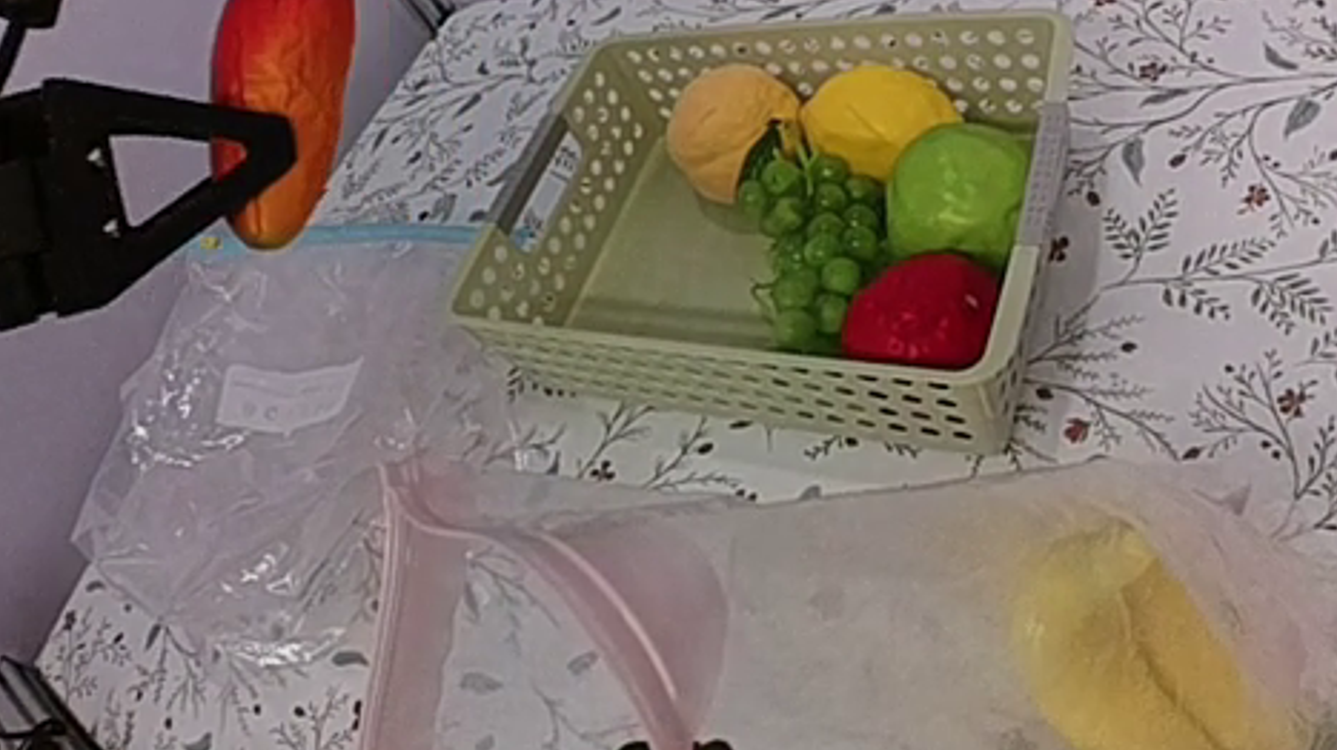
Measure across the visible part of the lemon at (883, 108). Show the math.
Real span ≈ 6.2 cm
Opposite edges: (829, 152), (922, 77)
Span in pixels = √((922 − 829)² + (152 − 77)²) = 119 px
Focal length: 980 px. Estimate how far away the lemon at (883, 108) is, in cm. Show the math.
Distance from the camera = focal length × real span / span in pixels = 980 × 6.2 / 119 = 51.1 cm
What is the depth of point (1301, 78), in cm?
43.8
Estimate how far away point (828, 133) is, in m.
0.492
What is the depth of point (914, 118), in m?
0.470
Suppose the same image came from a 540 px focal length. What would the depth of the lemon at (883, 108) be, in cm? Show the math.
Distance from the camera = focal length × real span / span in pixels = 540 × 6.2 / 119 = 28.1 cm
